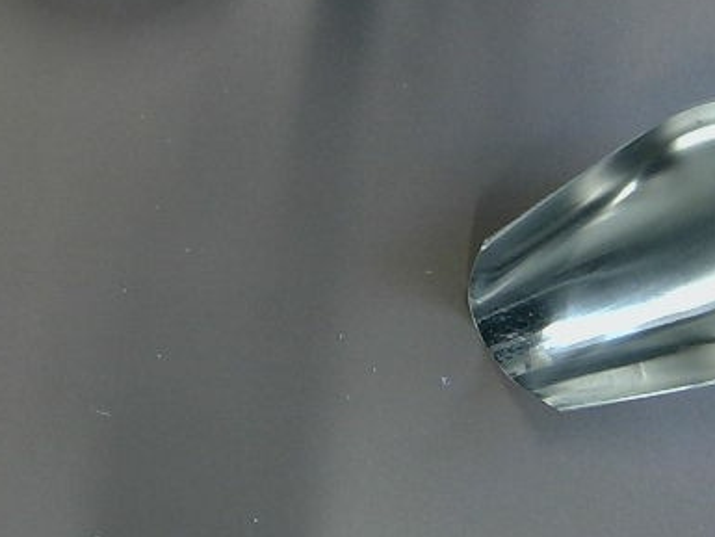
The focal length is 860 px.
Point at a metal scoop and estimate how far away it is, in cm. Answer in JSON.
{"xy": [702, 257], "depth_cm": 32.9}
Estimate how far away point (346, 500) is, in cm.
34.3
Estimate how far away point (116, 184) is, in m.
0.367
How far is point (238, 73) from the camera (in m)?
0.369
